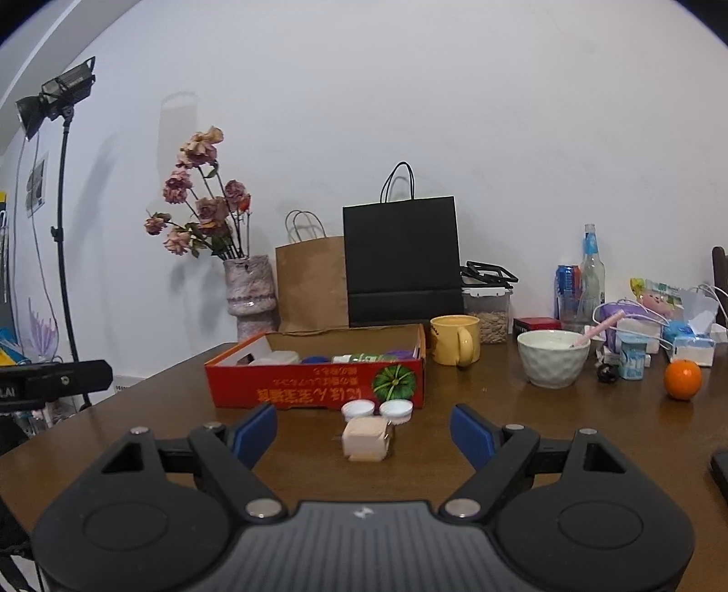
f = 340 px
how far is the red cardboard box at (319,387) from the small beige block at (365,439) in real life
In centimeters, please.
14.1cm

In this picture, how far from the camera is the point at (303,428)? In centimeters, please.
41.5cm

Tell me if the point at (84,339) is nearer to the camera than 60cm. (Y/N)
N

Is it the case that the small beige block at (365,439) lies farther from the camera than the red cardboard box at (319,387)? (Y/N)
N

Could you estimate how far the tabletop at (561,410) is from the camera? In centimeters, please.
38.2cm

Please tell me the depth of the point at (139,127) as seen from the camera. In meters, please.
0.927m

